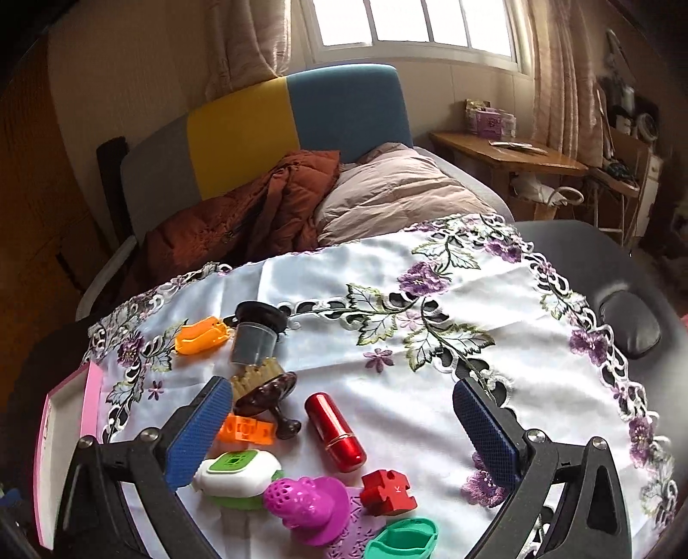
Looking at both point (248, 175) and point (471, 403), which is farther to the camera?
point (248, 175)

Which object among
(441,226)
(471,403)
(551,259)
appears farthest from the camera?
(441,226)

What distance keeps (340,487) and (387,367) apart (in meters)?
0.12

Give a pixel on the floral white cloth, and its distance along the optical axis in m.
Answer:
(430, 366), 0.234 m

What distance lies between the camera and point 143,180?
2.338 feet

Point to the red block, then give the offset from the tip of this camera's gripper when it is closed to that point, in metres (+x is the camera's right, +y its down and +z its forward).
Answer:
(389, 492), offset (0.028, 0.083, 0.002)

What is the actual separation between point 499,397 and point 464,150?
84.1 centimetres

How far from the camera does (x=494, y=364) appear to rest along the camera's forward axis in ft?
0.71

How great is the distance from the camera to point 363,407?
0.708ft

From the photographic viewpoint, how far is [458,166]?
0.93 metres

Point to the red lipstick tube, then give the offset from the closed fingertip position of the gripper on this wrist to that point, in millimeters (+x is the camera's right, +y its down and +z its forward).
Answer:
[336, 432], offset (-6, 62, 51)

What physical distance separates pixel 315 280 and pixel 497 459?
1.006 ft

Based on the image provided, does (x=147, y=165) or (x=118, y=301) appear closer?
(x=118, y=301)

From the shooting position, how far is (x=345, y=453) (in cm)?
16.9

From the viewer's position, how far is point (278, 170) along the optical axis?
0.60m

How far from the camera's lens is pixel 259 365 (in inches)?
8.50

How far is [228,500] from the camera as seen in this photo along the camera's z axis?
5.24 inches

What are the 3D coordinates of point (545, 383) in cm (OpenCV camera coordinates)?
(19.3, 7.8, 18.8)

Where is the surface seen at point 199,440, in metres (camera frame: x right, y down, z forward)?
(-0.051, 0.049, 0.074)

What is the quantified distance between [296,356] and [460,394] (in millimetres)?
192

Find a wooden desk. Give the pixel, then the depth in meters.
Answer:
(508,157), 0.610 meters
